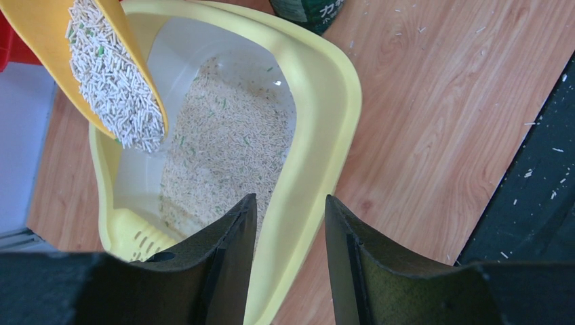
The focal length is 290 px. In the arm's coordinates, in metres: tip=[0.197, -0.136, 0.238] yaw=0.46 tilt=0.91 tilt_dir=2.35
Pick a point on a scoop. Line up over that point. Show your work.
Scoop: at (38, 17)
Spot straight below the gripper: (359, 172)
Gap right in the picture ≈ -0.152 m
Gap up in the picture ≈ 0.103 m
Picture right, in the arm's axes = (cos(yaw), sin(yaw)) = (cos(0.46), sin(0.46)) = (0.896, 0.444)
Picture up, in the arm's axes = (-sin(yaw), cos(yaw)) = (-0.444, 0.896)
Move = gap right × picture right + gap up × picture up = -0.152 × (0.896, 0.444) + 0.103 × (-0.444, 0.896) = (-0.182, 0.025) m
Target = tip + move = (0.197, -0.136) + (-0.182, 0.025) = (0.015, -0.111) m
Length of the move = √((-0.182)² + 0.025²) = 0.184 m
Lined up before moving (within 0.02 m)? 0.184 ≥ 0.02, so no
